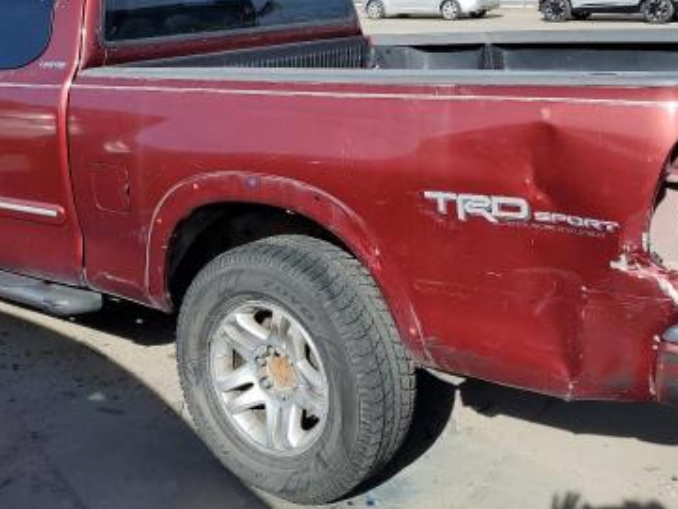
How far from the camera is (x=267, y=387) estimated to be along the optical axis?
127 inches

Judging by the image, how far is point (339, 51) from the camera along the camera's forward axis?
444 cm

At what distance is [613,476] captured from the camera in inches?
131

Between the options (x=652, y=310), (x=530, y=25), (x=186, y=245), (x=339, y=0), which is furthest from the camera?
(x=530, y=25)

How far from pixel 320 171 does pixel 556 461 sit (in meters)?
1.47

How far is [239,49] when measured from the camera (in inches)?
158

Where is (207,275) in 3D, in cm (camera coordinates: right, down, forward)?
(-46, 7, 319)

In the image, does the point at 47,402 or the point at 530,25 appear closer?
the point at 47,402

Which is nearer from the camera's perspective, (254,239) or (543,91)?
(543,91)

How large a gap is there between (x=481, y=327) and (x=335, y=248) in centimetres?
59

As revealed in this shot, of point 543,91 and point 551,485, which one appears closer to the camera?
point 543,91

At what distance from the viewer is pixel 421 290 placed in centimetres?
269

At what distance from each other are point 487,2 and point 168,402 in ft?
83.1

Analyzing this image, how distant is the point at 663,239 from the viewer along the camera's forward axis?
7.64 feet

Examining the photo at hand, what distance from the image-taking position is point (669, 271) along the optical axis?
2322 millimetres

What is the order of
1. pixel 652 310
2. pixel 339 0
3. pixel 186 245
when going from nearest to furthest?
pixel 652 310 < pixel 186 245 < pixel 339 0

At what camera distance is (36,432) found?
364 centimetres

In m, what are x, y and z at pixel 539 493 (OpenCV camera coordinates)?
(0.68, 0.81, 3.25)

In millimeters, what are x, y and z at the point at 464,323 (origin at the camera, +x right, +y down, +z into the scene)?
(356, 195, 2645)

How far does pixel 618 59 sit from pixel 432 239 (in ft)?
7.38

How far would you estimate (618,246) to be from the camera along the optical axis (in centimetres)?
232

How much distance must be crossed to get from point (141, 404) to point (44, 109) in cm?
130

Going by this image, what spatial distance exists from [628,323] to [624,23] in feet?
79.2
